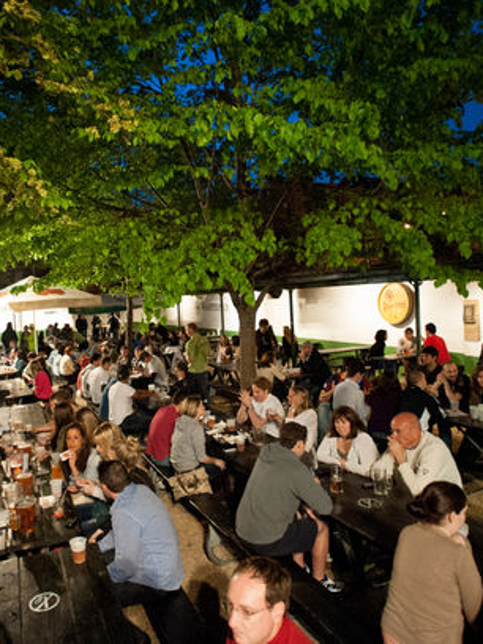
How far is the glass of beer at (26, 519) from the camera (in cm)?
438.7
